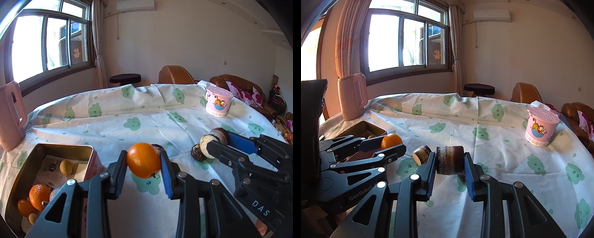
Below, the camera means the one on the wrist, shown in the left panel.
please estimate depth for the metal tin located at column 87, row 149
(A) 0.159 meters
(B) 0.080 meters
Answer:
A
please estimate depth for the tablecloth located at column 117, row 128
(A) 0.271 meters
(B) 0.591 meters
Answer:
A
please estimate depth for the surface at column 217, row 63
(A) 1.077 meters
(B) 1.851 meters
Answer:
B
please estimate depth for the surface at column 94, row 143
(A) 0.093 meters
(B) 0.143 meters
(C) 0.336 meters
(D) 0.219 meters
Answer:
D
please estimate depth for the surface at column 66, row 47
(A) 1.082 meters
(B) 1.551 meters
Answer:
A
